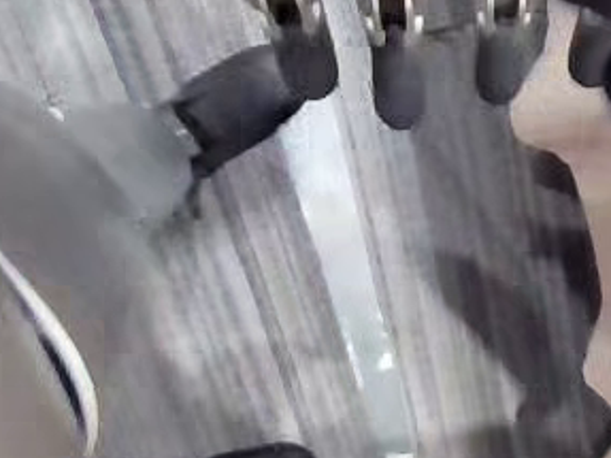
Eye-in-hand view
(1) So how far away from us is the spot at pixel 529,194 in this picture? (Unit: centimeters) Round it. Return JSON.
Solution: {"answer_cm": 64}
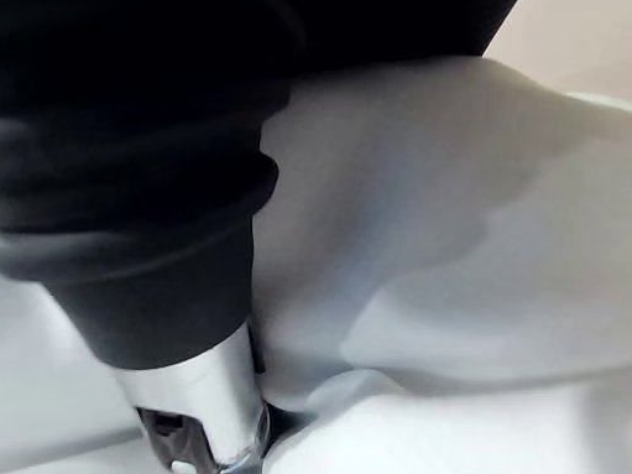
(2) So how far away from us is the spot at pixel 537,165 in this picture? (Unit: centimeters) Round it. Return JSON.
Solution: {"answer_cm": 9}
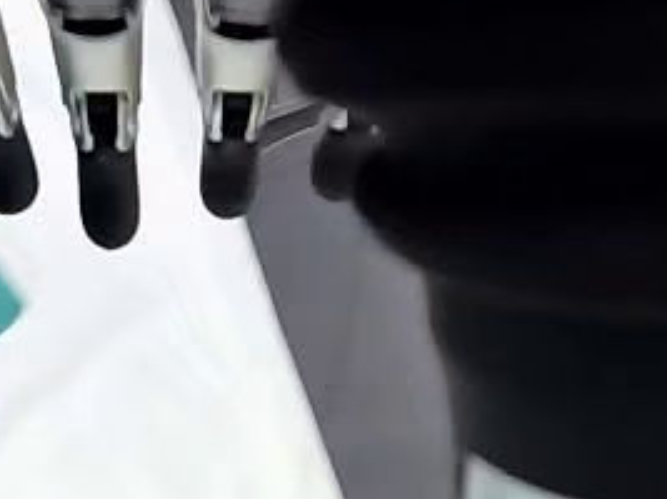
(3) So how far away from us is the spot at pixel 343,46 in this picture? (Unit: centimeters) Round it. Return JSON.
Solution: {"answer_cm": 6}
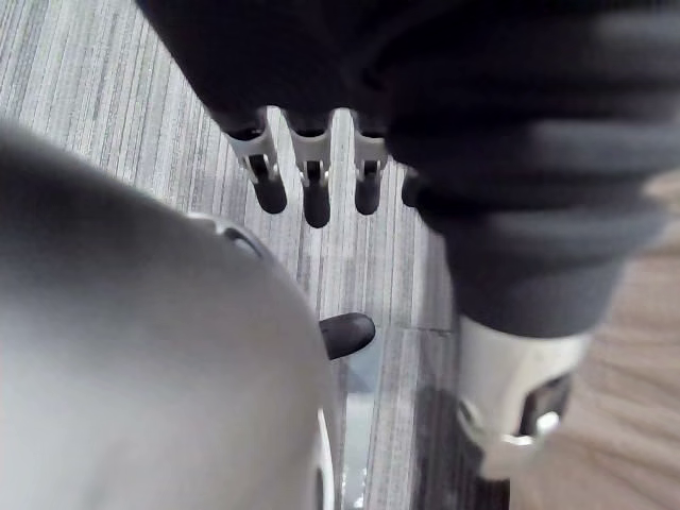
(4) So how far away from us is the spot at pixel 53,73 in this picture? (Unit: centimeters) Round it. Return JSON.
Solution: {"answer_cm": 63}
